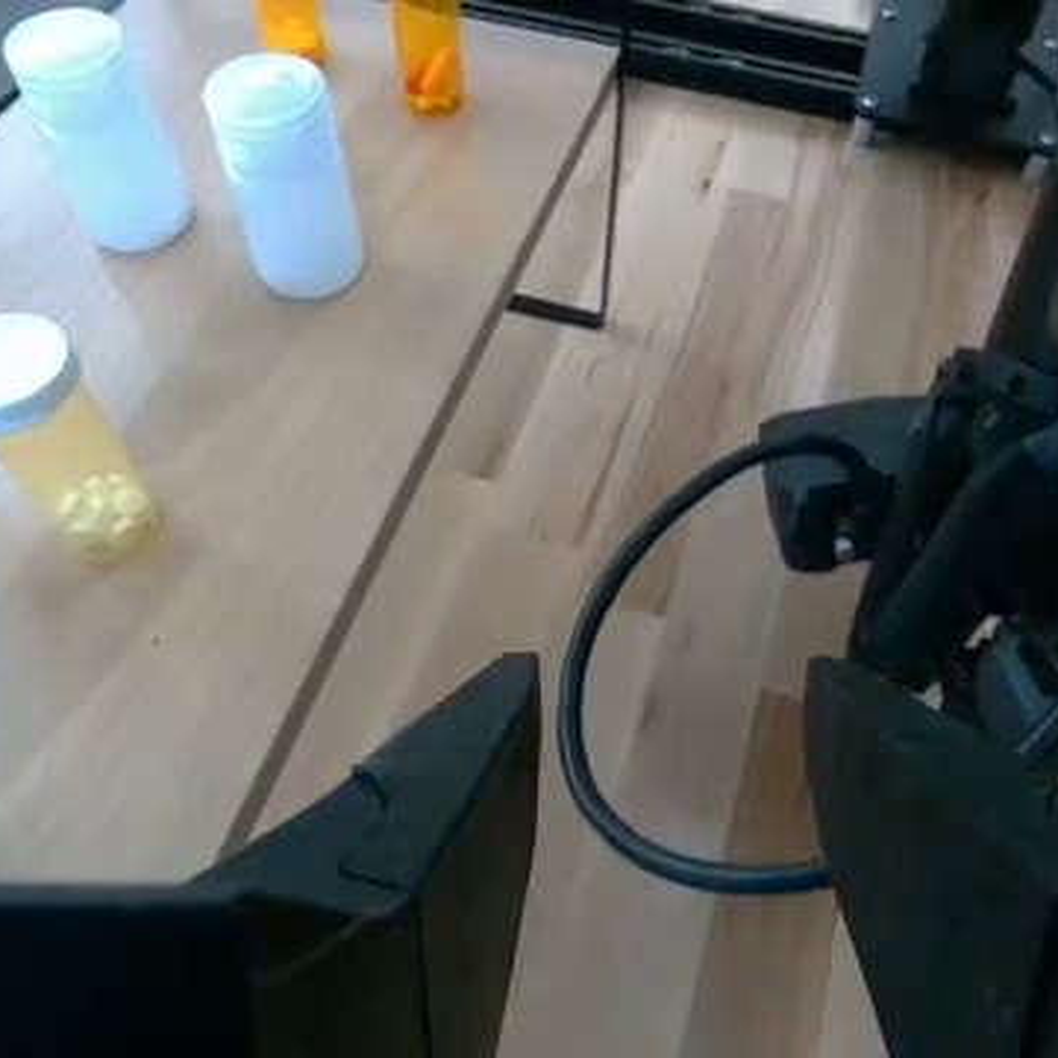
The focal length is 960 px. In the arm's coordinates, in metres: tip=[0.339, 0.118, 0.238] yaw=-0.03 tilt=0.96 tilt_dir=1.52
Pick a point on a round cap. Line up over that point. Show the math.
Round cap: pixel (4, 368)
Going straight down, the gripper lands at: (639, 926)
Gap right in the picture ≈ -0.130 m
Gap up in the picture ≈ 0.090 m
Picture right, in the arm's axes = (cos(yaw), sin(yaw)) = (cos(-0.03), sin(-0.03)) = (1.000, -0.030)
Picture up, in the arm's axes = (-sin(yaw), cos(yaw)) = (0.030, 1.000)
Move = gap right * picture right + gap up * picture up = -0.130 * (1.000, -0.030) + 0.090 * (0.030, 1.000) = (-0.127, 0.094) m
Target = tip + move = (0.339, 0.118) + (-0.127, 0.094) = (0.212, 0.212) m
Length of the move = sqrt((-0.127)^2 + 0.094^2) = 0.158 m
Lined up already (within 0.02 m)? 0.158 >= 0.02, so no
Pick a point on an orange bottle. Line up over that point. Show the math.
Orange bottle: pixel (436, 77)
Going straight down, the gripper lands at: (639, 926)
Gap right in the picture ≈ -0.067 m
Gap up in the picture ≈ 0.278 m
Picture right, in the arm's axes = (cos(yaw), sin(yaw)) = (cos(-0.03), sin(-0.03)) = (1.000, -0.030)
Picture up, in the arm's axes = (-sin(yaw), cos(yaw)) = (0.030, 1.000)
Move = gap right * picture right + gap up * picture up = -0.067 * (1.000, -0.030) + 0.278 * (0.030, 1.000) = (-0.059, 0.280) m
Target = tip + move = (0.339, 0.118) + (-0.059, 0.280) = (0.280, 0.398) m
Length of the move = sqrt((-0.059)^2 + 0.280^2) = 0.286 m
Lined up already (within 0.02 m)? 0.286 >= 0.02, so no
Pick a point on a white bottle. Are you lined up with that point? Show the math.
White bottle: pixel (83, 54)
Going straight down, the gripper lands at: (639, 926)
Gap right in the picture ≈ -0.150 m
Gap up in the picture ≈ 0.208 m
Picture right, in the arm's axes = (cos(yaw), sin(yaw)) = (cos(-0.03), sin(-0.03)) = (1.000, -0.030)
Picture up, in the arm's axes = (-sin(yaw), cos(yaw)) = (0.030, 1.000)
Move = gap right * picture right + gap up * picture up = -0.150 * (1.000, -0.030) + 0.208 * (0.030, 1.000) = (-0.144, 0.212) m
Target = tip + move = (0.339, 0.118) + (-0.144, 0.212) = (0.195, 0.330) m
Length of the move = sqrt((-0.144)^2 + 0.212^2) = 0.256 m
Lined up (within 0.02 m)? 0.256 >= 0.02, so no
